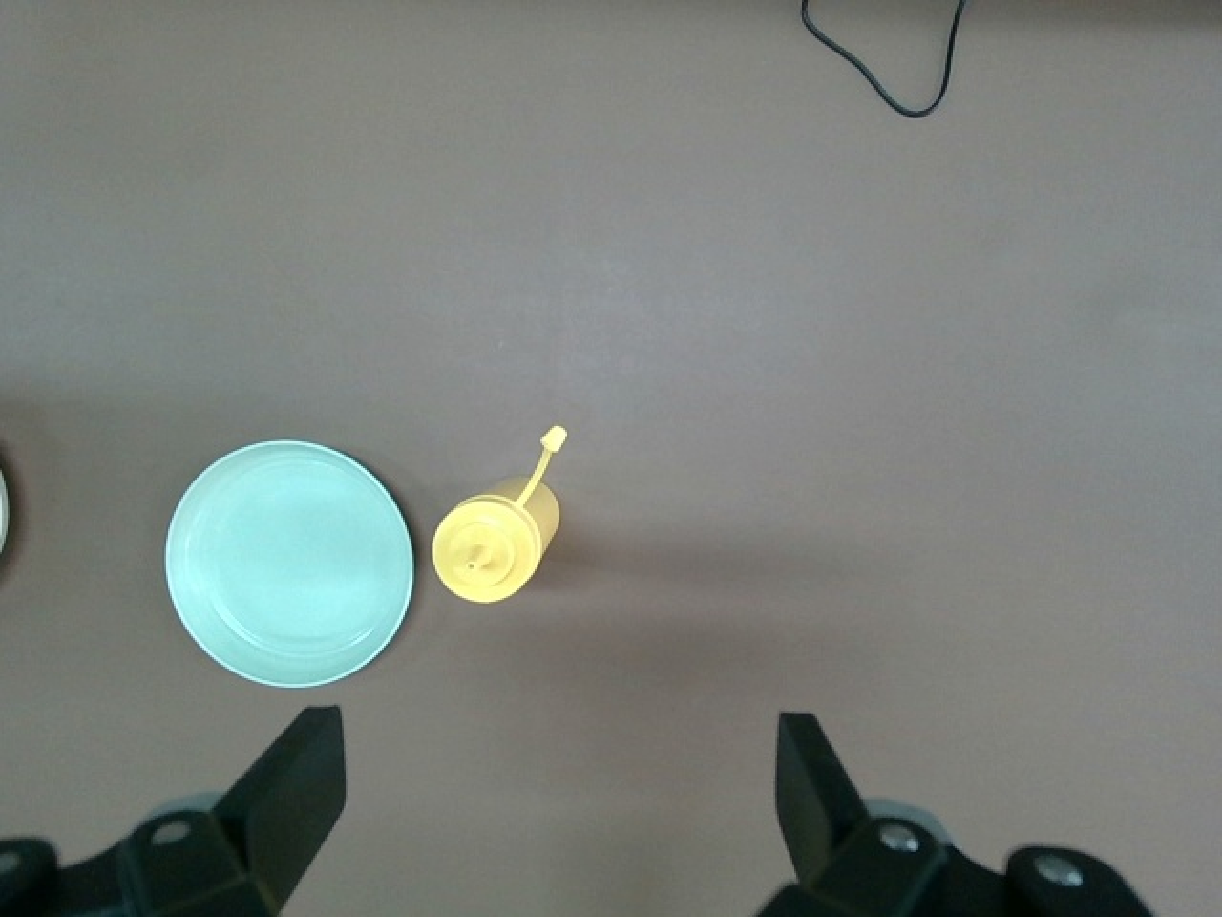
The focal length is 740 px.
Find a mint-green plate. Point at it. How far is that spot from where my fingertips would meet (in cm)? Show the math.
Where the fingertips would meet: pixel (566, 730), depth ≈ 16.4 cm
Mint-green plate: pixel (291, 543), depth ≈ 59.9 cm
Ahead = object depth − fingertip depth = 59.9 − 16.4 = 43.5 cm
Right of the fingertips ≈ -25.3 cm
Down from the fingertips ≈ 0.7 cm
Distance = √(ahead² + right² + down²) = √(43.5² + (-25.3)² + 0.7²) = 50.3 cm
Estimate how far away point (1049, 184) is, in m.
0.578
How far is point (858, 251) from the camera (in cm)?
58.4
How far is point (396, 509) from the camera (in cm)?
58.3
